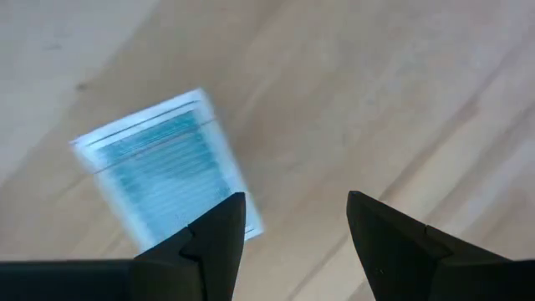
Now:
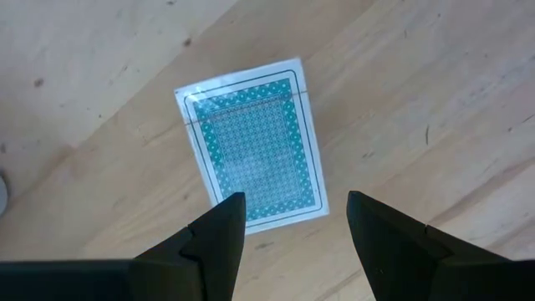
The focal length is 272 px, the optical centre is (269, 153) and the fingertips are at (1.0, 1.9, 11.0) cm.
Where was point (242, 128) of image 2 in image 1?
[155, 167]
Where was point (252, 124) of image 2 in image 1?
[165, 161]
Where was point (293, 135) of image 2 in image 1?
[211, 164]
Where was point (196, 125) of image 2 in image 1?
[105, 173]
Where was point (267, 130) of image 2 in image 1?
[183, 163]
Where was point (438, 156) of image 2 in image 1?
[356, 154]
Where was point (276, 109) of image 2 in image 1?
[186, 143]
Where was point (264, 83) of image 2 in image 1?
[168, 119]
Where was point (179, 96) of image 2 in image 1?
[79, 146]
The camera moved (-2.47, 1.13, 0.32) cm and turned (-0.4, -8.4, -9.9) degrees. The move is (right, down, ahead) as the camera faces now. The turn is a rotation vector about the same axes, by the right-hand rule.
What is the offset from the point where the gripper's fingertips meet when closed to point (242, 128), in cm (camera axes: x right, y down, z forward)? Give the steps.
In image 1: (155, 167)
Lens distortion: small
With the camera's turn undone = (155, 167) rotated by (0.4, 8.4, 9.9) degrees = (199, 149)
Shift in x = 199 - 242 = -43 px
Pixels from centre = 199 - 269 = -70 px
Depth = (focal length * move right - pixels from centre * move ahead) / shift = (272 * (-2.47) - (-70) * 0.32) / (-43) = (-671.84 - (-22.4)) / (-43) = -649.44 / (-43) = 15.1 cm
Right of the camera = (x - centre x) * depth / focal length = (242 - 269) * 15.1 / 272 = -1.5 cm
Down from the camera = (y - centre y) * depth / focal length = (128 - 153) * 15.1 / 272 = -1.4 cm
From the fingertips = (right, down, depth) - fingertips = (-1.5, -1.4, 15.1) - (1.0, 1.9, 11.0) = (-2.5, -3.3, 4.1) cm
Between the fingers? no
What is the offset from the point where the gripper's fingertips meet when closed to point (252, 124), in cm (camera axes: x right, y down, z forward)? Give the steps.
In image 1: (165, 161)
Lens distortion: small
With the camera's turn undone = (165, 161) rotated by (0.4, 8.4, 9.9) degrees = (209, 145)
Shift in x = 209 - 252 = -43 px
Pixels from centre = 209 - 269 = -60 px
Depth = (focal length * move right - pixels from centre * move ahead) / shift = (272 * (-2.47) - (-60) * 0.32) / (-43) = (-671.84 - (-19.2)) / (-43) = -652.64 / (-43) = 15.2 cm
Right of the camera = (x - centre x) * depth / focal length = (252 - 269) * 15.2 / 272 = -0.9 cm
Down from the camera = (y - centre y) * depth / focal length = (124 - 153) * 15.2 / 272 = -1.6 cm
From the fingertips = (right, down, depth) - fingertips = (-0.9, -1.6, 15.2) - (1.0, 1.9, 11.0) = (-1.9, -3.5, 4.2) cm
Between the fingers? no
